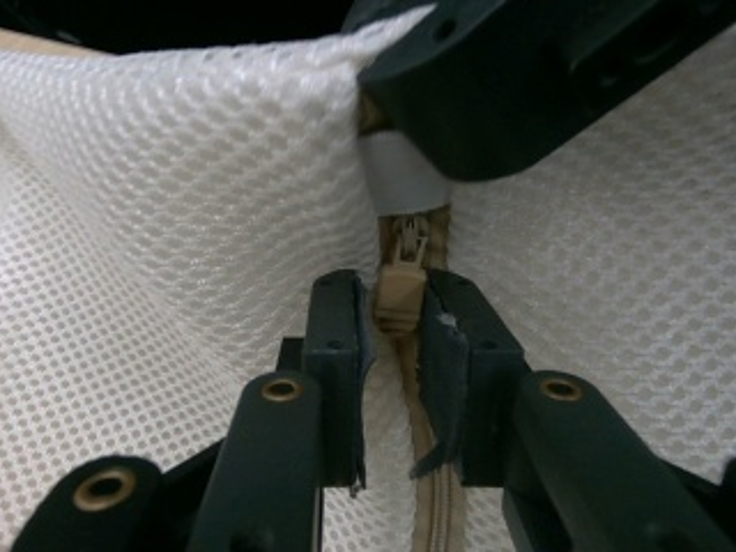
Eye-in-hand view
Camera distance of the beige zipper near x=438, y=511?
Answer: 12.6 centimetres
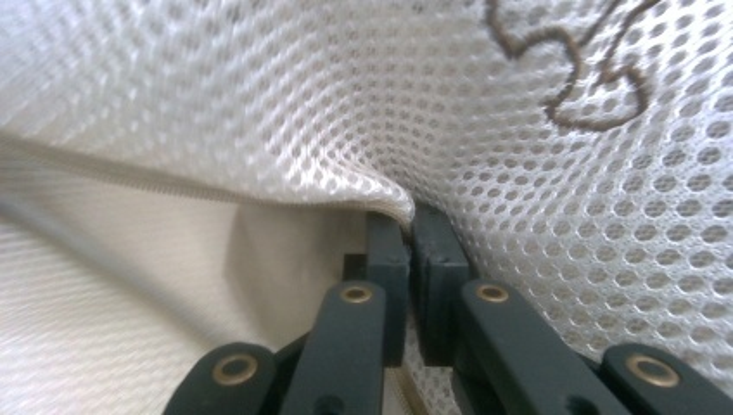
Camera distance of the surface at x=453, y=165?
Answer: 9.9 centimetres
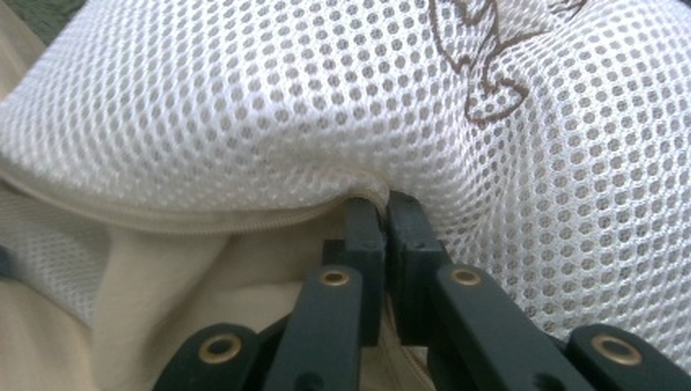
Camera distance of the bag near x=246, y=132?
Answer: 8.6 centimetres
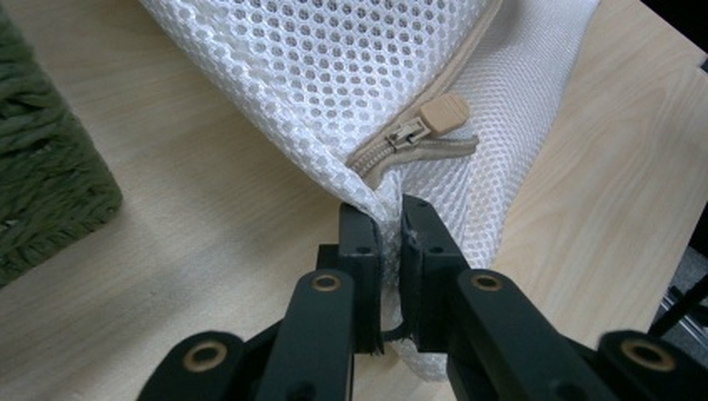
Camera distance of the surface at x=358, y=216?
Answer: 8.8 centimetres
